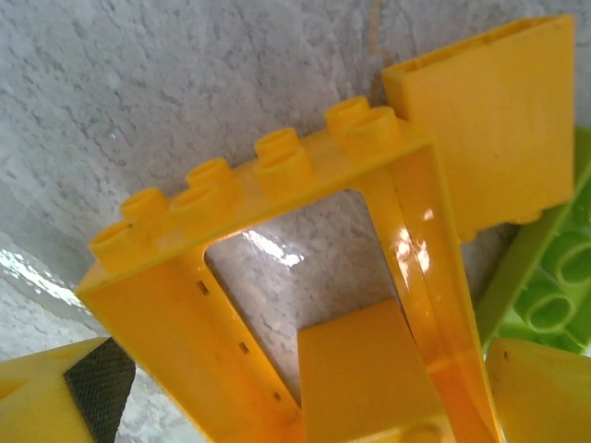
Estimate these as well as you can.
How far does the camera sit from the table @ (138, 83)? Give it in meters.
0.077 m

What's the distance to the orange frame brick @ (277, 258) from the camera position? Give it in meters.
0.099 m

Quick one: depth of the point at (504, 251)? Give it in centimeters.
10.3 cm

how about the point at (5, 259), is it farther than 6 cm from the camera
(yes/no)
Yes

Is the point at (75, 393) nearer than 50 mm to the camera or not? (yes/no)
No

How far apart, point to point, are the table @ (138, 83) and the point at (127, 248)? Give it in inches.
1.5 in

